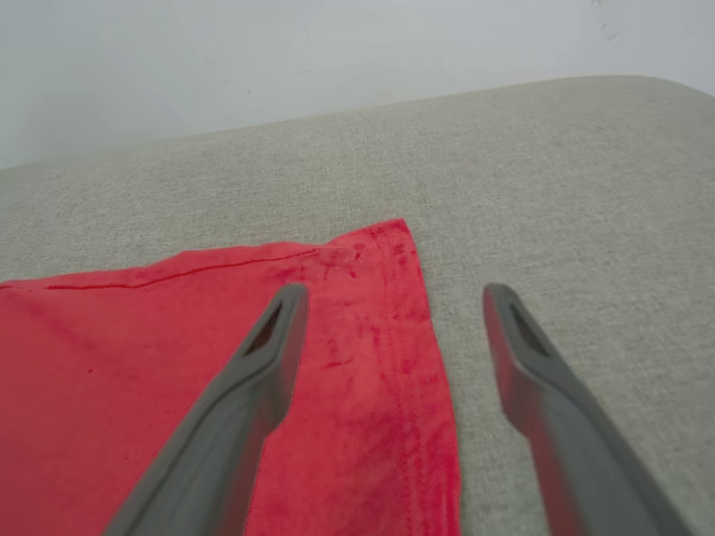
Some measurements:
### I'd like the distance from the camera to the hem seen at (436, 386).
15.4 cm

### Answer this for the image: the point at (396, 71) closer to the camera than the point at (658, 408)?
Nope

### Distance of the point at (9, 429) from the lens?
17.1 cm

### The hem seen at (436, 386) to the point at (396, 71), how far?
47.4 cm

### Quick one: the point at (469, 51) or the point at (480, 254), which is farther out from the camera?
The point at (469, 51)

